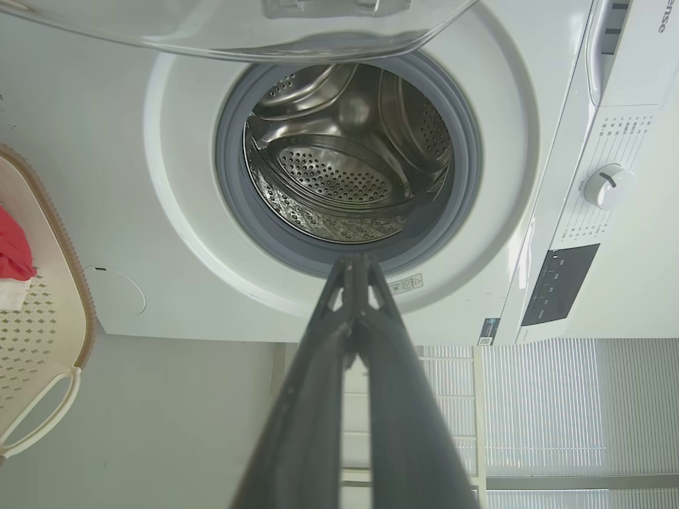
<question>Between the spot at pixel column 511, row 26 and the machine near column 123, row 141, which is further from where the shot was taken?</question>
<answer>The machine near column 123, row 141</answer>
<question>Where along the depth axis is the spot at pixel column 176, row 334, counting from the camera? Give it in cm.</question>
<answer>About 64.5 cm</answer>
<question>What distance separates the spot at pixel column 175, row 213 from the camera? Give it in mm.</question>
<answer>About 503 mm</answer>
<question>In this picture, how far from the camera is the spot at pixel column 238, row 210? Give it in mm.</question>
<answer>About 503 mm</answer>
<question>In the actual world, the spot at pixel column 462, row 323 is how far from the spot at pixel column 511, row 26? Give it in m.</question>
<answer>About 0.421 m</answer>
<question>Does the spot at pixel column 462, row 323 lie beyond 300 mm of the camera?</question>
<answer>Yes</answer>
